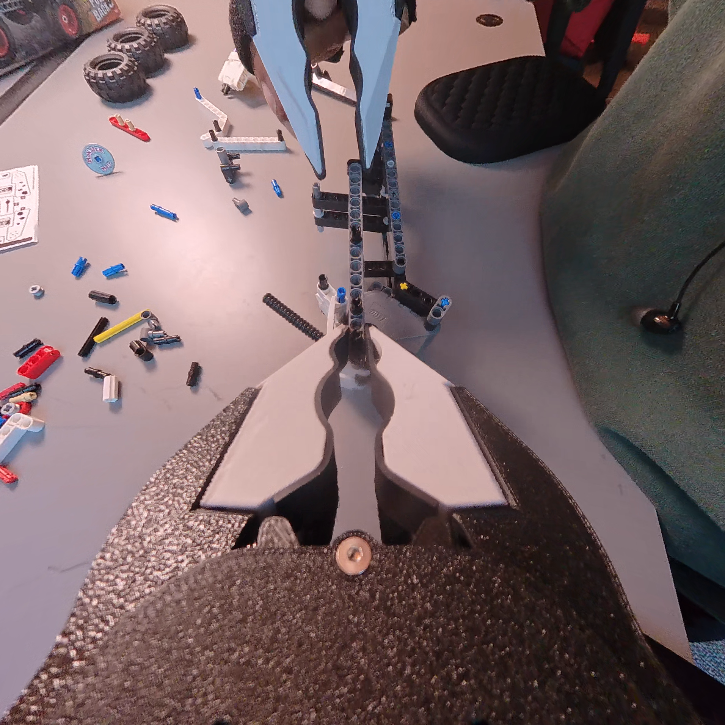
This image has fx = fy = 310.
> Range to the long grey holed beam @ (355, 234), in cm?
16.2
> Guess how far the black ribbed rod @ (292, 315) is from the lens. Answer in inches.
7.7
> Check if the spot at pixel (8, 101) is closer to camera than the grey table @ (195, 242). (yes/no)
No.
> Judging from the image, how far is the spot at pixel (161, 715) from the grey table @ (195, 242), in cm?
28.3
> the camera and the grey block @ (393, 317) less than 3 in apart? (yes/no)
No.
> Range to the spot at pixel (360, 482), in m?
0.177
